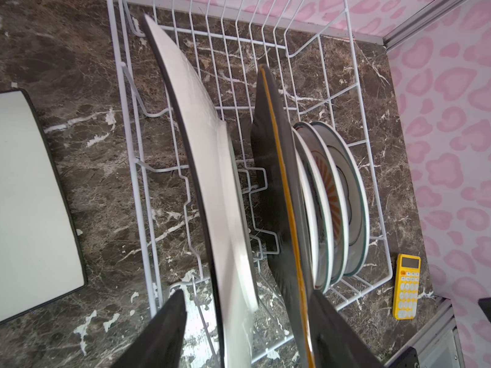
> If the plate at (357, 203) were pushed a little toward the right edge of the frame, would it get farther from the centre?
yes
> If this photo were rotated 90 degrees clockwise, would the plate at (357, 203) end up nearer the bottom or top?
bottom
